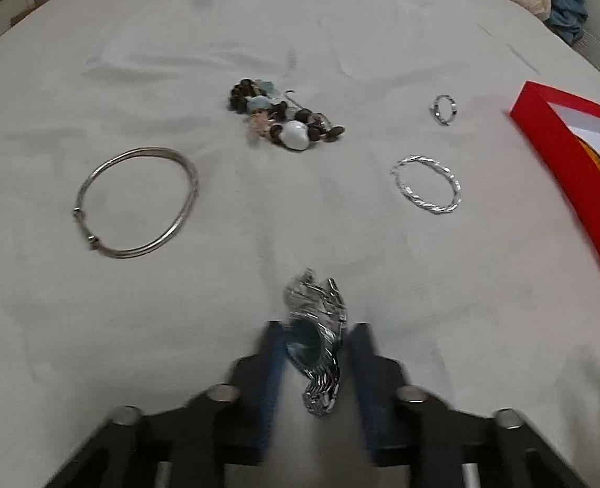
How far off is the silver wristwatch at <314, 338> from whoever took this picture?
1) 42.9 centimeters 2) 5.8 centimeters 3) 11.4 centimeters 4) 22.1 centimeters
3
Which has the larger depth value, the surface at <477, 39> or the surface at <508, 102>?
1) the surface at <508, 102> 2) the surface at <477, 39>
2
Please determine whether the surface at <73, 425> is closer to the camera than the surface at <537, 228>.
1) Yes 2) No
1
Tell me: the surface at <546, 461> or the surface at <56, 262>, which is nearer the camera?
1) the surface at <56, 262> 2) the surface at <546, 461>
2
